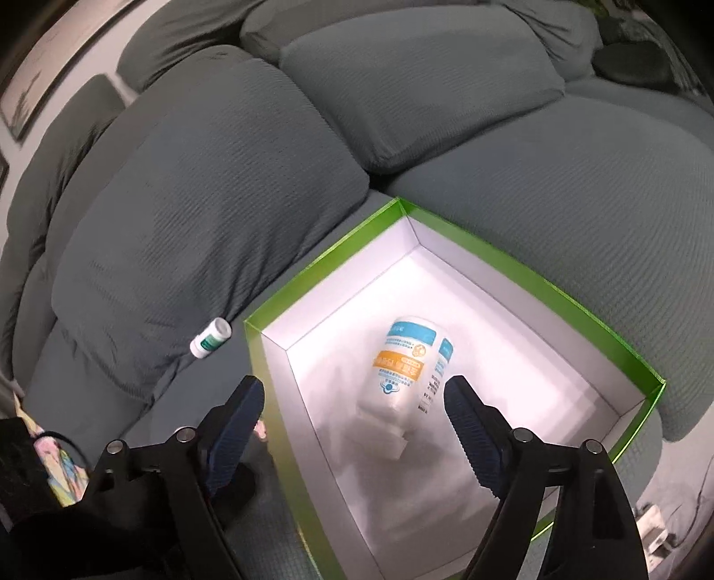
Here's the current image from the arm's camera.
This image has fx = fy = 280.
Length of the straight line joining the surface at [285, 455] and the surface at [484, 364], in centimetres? Roughly 15.5 centimetres in a straight line.
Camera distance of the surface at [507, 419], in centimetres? Its depth is about 15.2 centimetres.
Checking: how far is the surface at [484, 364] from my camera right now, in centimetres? It's about 18.5 centimetres away.
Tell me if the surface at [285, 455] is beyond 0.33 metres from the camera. no
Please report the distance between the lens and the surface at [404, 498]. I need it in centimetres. About 15.3 centimetres from the camera.
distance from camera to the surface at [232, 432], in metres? 0.083 metres from the camera.
